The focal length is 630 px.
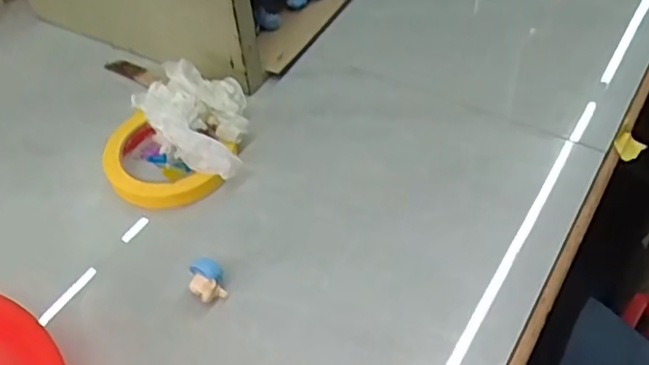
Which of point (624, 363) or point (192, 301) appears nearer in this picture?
point (192, 301)

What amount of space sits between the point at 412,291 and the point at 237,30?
0.825ft

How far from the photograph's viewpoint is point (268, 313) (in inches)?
16.55

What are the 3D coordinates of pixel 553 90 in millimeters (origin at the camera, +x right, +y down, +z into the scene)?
(328, -132, 906)

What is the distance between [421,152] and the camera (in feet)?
1.677

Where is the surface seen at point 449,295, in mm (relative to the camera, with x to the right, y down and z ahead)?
(85, 77, 430)

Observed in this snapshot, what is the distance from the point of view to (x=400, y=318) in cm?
41.5

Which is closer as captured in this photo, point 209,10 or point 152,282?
point 152,282

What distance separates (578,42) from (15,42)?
0.651 m

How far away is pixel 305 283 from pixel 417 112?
19.5 centimetres

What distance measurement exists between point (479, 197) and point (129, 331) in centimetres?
27.3

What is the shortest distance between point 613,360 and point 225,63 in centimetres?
41.2

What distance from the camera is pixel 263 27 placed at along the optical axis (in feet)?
1.956

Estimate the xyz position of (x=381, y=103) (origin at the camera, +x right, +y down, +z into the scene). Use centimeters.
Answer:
(5.0, -7.0, 55.5)

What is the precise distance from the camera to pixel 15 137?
0.540 meters

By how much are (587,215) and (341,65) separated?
0.253 metres

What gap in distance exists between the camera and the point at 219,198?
48.1 centimetres

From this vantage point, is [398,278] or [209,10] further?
[209,10]

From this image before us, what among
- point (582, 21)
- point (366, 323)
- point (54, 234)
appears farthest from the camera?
point (582, 21)

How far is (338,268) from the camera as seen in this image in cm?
44.2

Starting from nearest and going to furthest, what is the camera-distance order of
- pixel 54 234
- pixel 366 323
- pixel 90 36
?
pixel 366 323 < pixel 54 234 < pixel 90 36

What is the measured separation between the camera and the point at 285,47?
582 mm

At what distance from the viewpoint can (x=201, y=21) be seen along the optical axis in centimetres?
53.1
